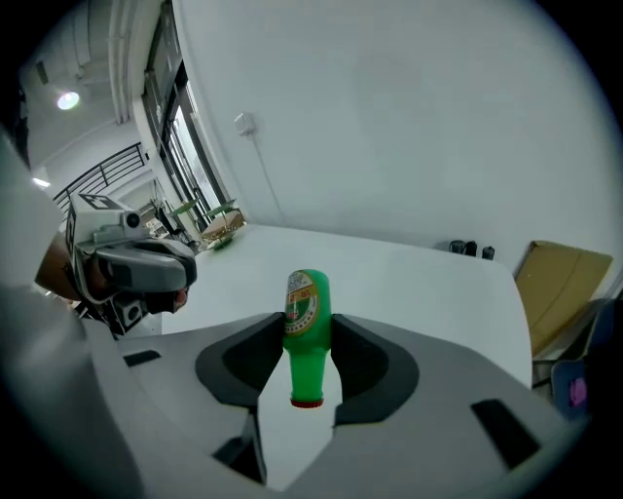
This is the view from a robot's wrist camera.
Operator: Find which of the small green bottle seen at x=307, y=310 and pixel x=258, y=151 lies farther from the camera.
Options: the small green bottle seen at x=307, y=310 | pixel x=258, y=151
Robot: pixel x=258, y=151
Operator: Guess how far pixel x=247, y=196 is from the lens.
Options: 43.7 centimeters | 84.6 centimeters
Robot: 84.6 centimeters
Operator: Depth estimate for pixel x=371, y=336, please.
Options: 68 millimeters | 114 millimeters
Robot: 68 millimeters
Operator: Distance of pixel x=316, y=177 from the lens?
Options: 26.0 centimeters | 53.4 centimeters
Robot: 53.4 centimeters
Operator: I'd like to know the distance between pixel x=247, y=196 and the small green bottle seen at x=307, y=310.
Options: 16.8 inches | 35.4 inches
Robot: 35.4 inches
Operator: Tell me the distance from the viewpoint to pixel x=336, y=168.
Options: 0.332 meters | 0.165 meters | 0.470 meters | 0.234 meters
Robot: 0.470 meters
